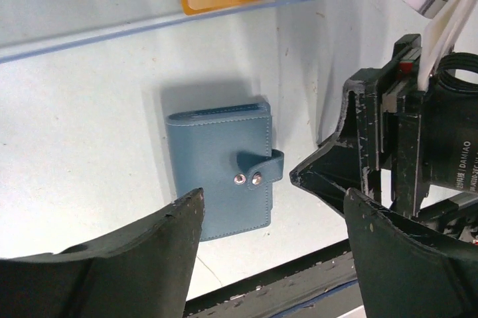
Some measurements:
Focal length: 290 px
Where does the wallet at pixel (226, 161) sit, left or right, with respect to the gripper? Left
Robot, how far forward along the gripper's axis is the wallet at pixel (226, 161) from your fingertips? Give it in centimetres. 5.6 cm
